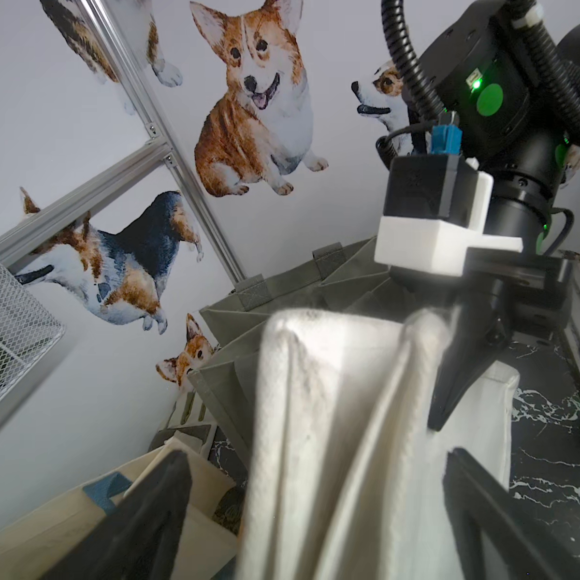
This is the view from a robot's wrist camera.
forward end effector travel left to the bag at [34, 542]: 124mm.
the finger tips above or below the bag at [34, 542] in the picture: Above.
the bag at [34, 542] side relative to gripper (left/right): Left.
